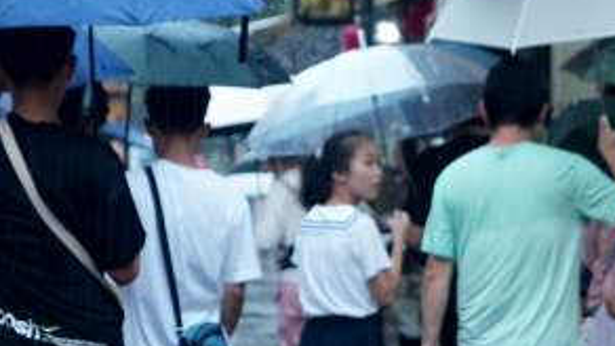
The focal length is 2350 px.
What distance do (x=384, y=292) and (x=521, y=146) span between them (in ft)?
3.64

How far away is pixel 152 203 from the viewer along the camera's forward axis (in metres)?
7.78

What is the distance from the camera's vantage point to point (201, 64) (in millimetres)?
8266

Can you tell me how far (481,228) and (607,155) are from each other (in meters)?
0.93

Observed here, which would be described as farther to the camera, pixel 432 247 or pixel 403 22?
pixel 403 22

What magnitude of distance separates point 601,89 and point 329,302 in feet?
16.9

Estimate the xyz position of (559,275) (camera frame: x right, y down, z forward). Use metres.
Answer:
(0.86, 0.35, 8.04)

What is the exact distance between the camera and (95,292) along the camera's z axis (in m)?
6.33

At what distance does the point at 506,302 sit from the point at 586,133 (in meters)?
2.48

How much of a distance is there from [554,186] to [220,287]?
119 cm

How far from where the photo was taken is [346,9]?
2854 centimetres

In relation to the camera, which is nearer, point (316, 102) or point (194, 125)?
point (194, 125)

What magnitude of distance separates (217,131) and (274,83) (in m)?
3.04

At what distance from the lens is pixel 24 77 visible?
6443 millimetres

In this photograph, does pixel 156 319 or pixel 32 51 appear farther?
pixel 156 319

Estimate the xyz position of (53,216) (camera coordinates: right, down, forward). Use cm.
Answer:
(-67, 11, 623)

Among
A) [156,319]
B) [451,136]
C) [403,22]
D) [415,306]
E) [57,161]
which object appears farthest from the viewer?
[403,22]

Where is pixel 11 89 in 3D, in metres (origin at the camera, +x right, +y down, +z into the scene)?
(-0.82, -0.23, 6.52)

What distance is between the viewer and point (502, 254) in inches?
316

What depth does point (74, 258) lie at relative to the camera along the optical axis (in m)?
6.27

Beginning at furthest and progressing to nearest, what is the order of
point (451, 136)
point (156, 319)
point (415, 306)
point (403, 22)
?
point (403, 22)
point (415, 306)
point (451, 136)
point (156, 319)

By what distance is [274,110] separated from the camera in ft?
36.7

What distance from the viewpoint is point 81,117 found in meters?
7.98
